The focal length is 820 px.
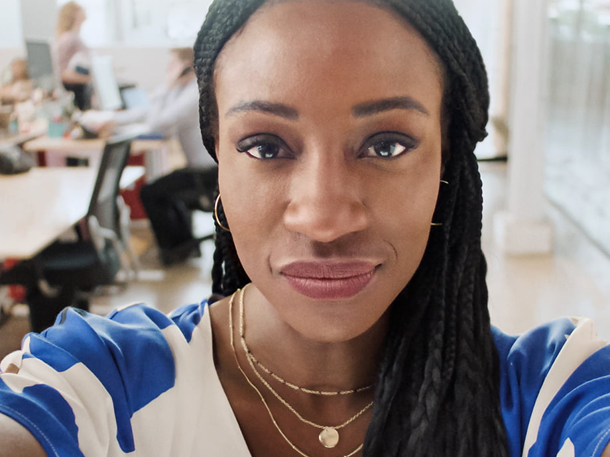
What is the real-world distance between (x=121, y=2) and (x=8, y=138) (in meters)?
5.06

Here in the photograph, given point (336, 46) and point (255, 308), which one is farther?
point (255, 308)

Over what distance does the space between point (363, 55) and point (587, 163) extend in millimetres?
5703

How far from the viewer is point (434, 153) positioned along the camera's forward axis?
85cm

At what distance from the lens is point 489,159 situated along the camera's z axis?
8178mm

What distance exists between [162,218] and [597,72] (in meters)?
3.16

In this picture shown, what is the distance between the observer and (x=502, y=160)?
8779mm

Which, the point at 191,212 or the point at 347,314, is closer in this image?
the point at 347,314

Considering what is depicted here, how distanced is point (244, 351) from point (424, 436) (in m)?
0.25

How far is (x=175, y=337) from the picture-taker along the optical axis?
979mm

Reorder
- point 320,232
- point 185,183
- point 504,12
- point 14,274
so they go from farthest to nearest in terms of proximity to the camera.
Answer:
point 504,12 → point 185,183 → point 14,274 → point 320,232

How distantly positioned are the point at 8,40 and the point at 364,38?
36.3ft

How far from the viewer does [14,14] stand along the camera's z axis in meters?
10.8

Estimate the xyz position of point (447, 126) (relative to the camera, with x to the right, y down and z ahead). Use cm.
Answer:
(16, -11, 90)

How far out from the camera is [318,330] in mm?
849

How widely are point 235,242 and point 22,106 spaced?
609 centimetres

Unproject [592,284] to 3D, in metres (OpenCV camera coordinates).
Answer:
(1.77, 0.35, 4.96)

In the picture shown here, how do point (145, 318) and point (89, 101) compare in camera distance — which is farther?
point (89, 101)

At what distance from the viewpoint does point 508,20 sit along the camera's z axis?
902 centimetres

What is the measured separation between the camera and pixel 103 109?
22.5 ft

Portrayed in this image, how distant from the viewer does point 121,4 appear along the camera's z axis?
1033 centimetres

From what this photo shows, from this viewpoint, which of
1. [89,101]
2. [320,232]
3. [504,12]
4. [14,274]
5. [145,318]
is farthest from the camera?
[504,12]

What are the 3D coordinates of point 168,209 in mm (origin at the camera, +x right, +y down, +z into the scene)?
(-902, -123, 5457)
